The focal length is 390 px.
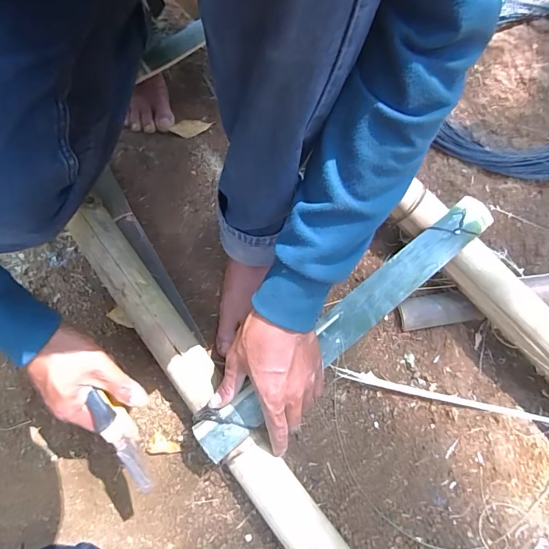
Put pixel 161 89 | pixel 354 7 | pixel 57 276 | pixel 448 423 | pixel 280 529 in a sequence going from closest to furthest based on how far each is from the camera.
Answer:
1. pixel 354 7
2. pixel 280 529
3. pixel 448 423
4. pixel 57 276
5. pixel 161 89

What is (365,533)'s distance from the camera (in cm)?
40.4

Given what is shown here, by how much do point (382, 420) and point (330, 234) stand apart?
0.265m

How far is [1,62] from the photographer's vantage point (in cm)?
29.4

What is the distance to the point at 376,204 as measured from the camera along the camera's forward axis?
308 mm

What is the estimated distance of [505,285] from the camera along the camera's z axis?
441mm

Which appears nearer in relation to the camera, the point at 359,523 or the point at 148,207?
the point at 359,523

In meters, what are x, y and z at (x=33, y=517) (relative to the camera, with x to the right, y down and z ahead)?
(-0.259, 0.262, 0.386)

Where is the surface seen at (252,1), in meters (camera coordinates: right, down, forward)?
(-0.012, -0.139, 0.208)

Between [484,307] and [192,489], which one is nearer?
[192,489]

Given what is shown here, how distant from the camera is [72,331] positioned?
34.0 centimetres

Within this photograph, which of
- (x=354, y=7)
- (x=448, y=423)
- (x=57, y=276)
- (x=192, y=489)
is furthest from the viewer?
(x=57, y=276)

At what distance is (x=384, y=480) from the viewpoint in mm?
427

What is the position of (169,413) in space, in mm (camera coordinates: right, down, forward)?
(-123, 165, 437)

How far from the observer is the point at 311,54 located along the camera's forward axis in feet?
0.751

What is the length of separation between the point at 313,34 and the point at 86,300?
0.424 meters

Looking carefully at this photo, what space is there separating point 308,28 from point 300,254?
15.5 centimetres

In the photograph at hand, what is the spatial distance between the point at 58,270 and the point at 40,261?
3.4 cm

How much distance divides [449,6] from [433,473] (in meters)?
0.433

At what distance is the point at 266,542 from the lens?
0.395 m

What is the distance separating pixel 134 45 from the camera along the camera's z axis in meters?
0.496

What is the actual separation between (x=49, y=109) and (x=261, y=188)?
0.177 m

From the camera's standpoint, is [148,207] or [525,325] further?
[148,207]
